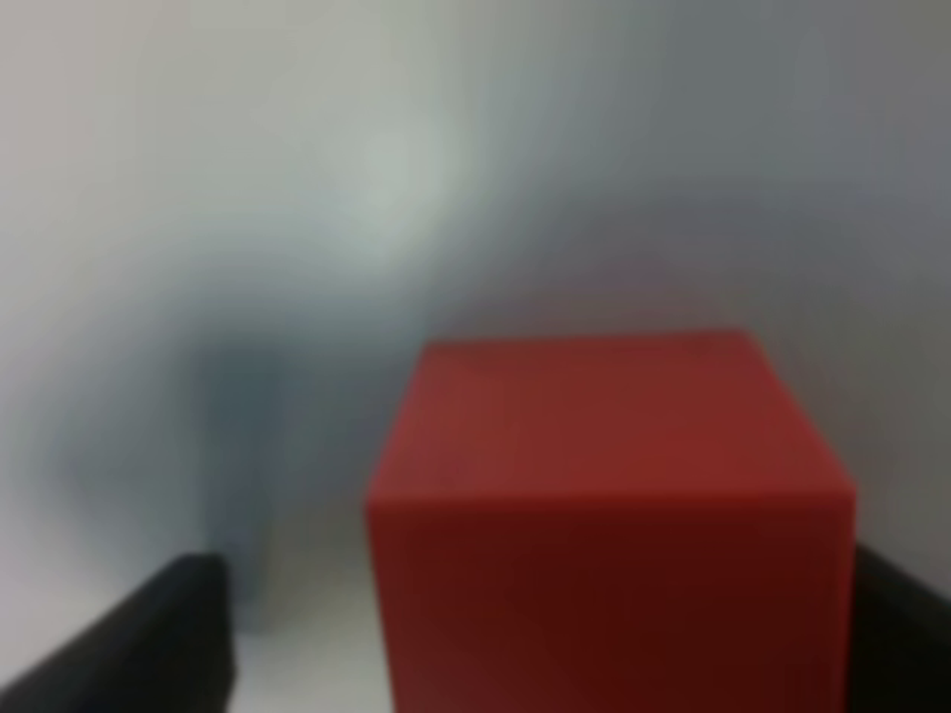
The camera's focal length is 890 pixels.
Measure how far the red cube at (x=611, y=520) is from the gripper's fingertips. Estimated at 3.9 cm.
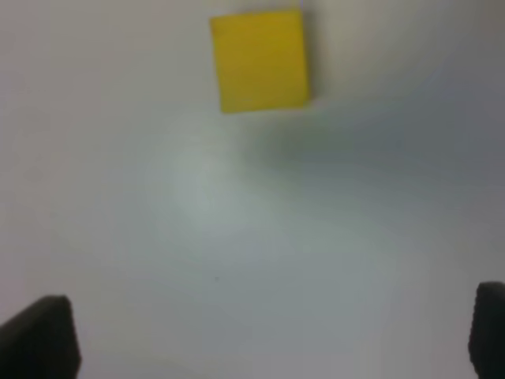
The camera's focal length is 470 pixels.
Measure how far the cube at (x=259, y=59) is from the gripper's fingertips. Estimated at 13.4 cm.
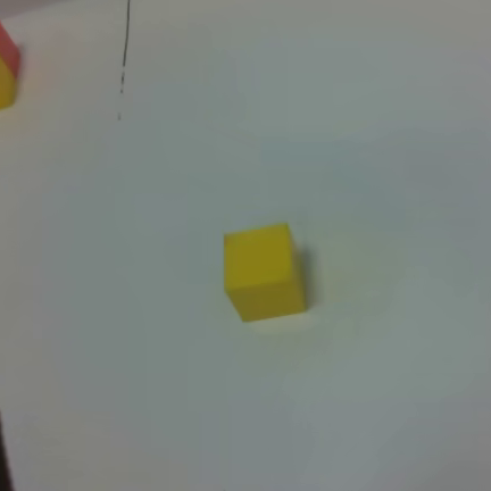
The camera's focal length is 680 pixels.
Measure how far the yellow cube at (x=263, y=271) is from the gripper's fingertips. Estimated at 26.0 cm.
